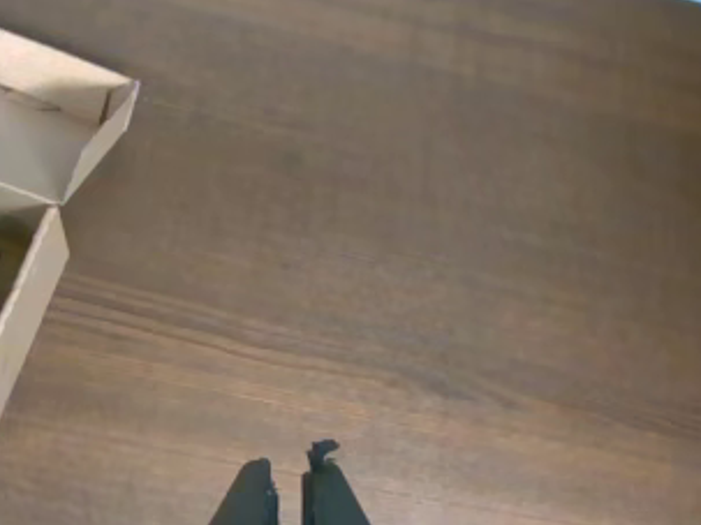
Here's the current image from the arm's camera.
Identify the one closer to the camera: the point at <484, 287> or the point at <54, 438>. The point at <54, 438>.
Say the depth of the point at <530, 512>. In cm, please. 55.6 cm.
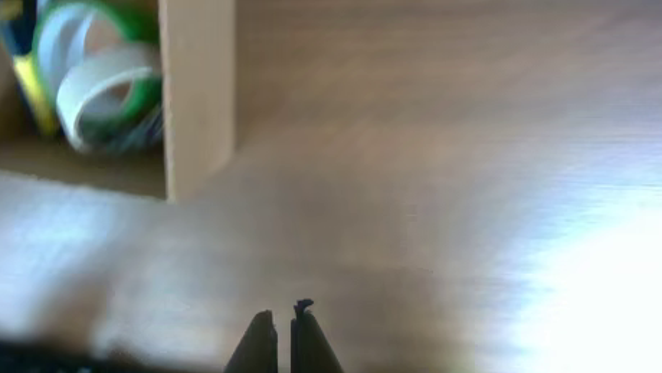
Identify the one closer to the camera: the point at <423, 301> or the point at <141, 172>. The point at <141, 172>.
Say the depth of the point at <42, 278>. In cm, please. 47.2 cm.
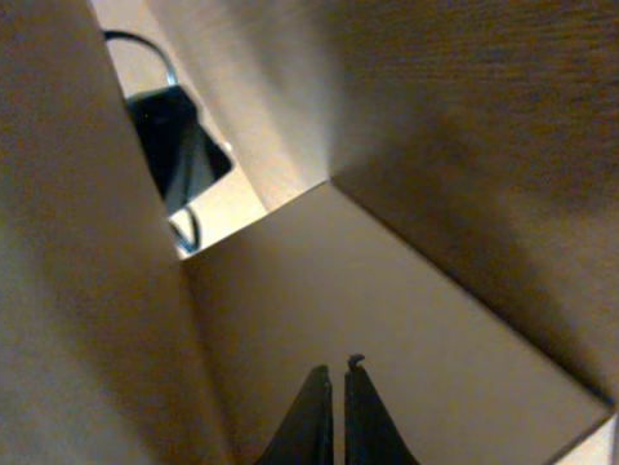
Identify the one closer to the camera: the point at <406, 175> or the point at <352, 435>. The point at <352, 435>.
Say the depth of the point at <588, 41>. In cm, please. 6.3 cm.
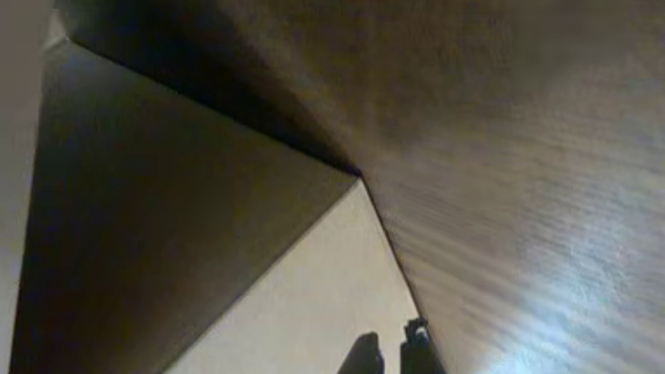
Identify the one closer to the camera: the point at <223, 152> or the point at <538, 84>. The point at <538, 84>.
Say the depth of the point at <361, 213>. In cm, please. 14.8 cm.
